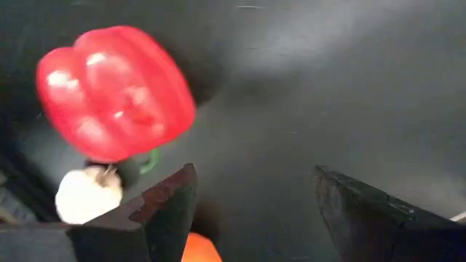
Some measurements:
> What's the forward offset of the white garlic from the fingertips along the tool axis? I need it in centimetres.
5.6 centimeters.
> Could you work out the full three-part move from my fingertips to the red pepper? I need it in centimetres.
7.3 centimeters left, then 3.4 centimeters up, then 2.9 centimeters forward.
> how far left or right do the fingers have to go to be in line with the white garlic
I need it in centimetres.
12.3 centimeters left.
